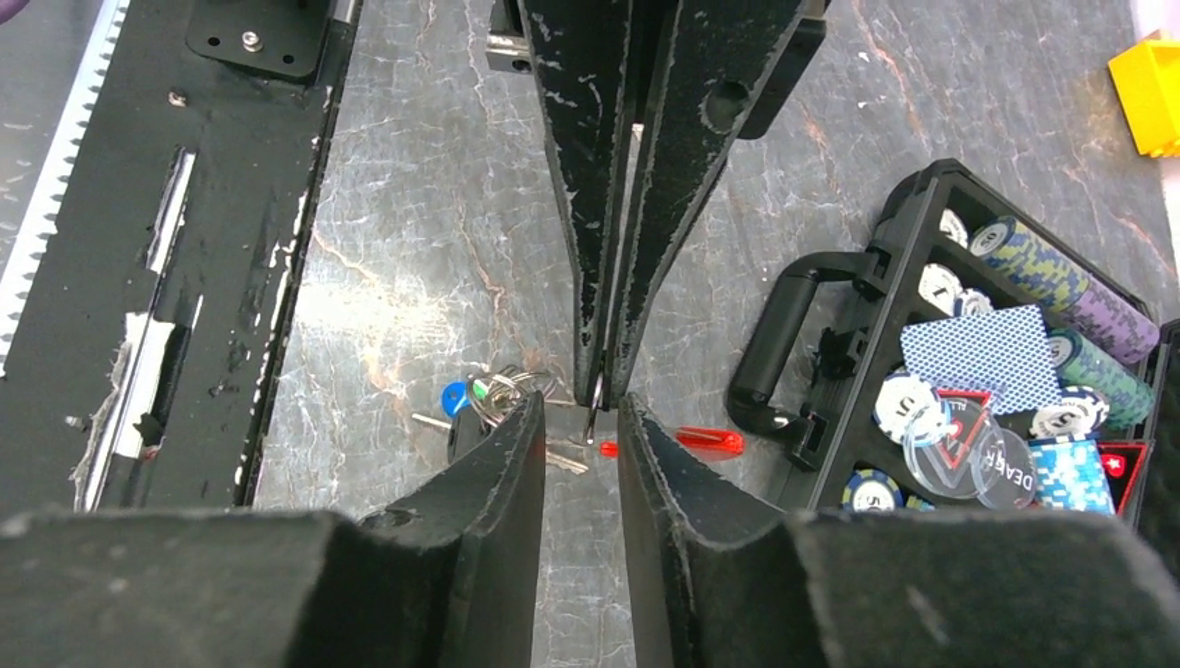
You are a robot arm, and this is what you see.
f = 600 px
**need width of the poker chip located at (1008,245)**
3.4 centimeters

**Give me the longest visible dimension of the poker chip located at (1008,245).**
7.5 centimeters

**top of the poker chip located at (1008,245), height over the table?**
7.4 centimeters

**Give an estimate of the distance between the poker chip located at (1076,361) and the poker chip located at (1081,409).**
3.1 centimeters

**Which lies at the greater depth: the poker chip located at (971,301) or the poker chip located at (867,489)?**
the poker chip located at (971,301)

